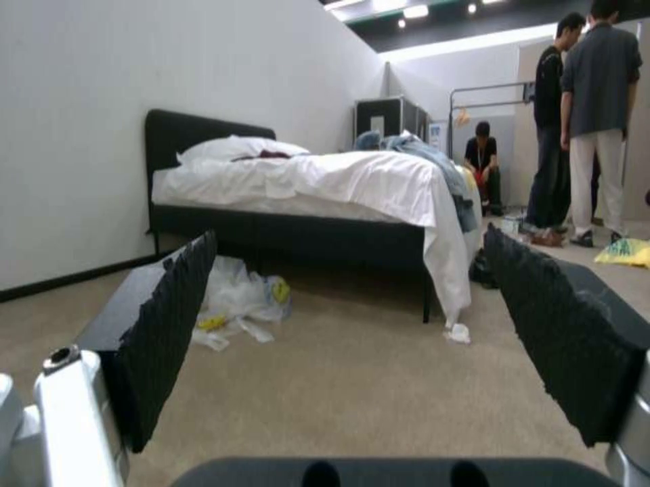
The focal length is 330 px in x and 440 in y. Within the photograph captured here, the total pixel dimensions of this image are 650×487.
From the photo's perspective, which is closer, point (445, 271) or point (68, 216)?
point (445, 271)

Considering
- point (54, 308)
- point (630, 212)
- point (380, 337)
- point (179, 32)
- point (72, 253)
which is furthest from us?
point (630, 212)

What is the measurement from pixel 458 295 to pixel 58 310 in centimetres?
185.8

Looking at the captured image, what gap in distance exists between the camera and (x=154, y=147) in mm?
2352

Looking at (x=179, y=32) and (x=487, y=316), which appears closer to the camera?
(x=487, y=316)

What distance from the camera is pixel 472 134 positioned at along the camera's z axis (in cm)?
517.1

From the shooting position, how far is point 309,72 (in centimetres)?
414.0

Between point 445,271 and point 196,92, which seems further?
point 196,92

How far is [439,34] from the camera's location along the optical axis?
19.363ft

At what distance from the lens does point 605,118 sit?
284.7 cm

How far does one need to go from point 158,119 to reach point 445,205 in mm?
2057

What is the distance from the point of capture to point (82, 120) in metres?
1.98

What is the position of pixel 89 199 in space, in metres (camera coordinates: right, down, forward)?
(-1.461, -0.210, 2.024)

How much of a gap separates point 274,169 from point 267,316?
65.9cm

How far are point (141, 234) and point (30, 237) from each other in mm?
631

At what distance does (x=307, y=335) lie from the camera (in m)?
1.34

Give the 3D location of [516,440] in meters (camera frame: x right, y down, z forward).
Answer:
(0.480, 0.371, 0.821)

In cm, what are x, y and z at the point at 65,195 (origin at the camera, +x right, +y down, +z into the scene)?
(-152.3, -21.3, 191.1)

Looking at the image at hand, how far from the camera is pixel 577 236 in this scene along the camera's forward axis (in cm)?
299.8

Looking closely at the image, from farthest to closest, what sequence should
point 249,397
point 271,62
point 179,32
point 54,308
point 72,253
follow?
point 271,62, point 179,32, point 72,253, point 54,308, point 249,397

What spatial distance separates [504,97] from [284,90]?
342.4cm

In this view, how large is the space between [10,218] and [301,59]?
121.82 inches

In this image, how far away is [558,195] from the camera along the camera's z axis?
3430 millimetres
